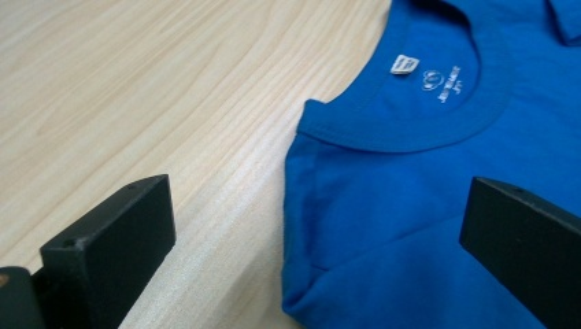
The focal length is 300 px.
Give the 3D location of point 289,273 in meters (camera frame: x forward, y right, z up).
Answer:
(0.113, 0.000, -0.042)

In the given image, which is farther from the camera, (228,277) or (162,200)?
(228,277)

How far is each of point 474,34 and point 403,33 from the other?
42 mm

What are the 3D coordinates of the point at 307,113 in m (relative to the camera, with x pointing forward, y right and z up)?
(0.150, 0.009, 0.026)

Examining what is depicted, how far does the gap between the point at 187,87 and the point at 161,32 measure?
63mm

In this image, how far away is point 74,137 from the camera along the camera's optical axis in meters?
0.165

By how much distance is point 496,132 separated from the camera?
14.4 centimetres

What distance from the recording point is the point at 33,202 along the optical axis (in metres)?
0.146

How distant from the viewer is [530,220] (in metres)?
0.067

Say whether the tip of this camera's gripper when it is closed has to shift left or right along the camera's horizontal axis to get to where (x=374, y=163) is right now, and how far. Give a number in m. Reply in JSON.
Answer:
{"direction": "right", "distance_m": 0.030}

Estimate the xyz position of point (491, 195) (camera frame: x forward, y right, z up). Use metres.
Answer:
(0.077, 0.052, -0.008)

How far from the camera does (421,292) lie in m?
0.110

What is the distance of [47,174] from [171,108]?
0.071 metres

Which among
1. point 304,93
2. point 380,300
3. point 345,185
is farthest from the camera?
point 304,93

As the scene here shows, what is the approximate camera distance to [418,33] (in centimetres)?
18.4

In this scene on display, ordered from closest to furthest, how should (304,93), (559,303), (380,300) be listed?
1. (559,303)
2. (380,300)
3. (304,93)

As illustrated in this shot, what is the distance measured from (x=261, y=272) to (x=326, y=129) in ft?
0.236

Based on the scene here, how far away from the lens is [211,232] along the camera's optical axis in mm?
131

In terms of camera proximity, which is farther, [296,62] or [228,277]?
[296,62]

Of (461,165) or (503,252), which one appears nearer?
(503,252)

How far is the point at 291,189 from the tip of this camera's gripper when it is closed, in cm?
2.1

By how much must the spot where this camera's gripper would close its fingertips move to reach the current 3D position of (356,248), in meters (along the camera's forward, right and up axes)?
(0.005, 0.017, -0.026)

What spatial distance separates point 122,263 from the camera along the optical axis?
6.2 cm

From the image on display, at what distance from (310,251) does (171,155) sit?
8.6 centimetres

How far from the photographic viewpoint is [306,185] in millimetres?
133

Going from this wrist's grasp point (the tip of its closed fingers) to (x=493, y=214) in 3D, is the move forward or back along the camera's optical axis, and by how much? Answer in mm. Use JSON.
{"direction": "back", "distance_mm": 37}
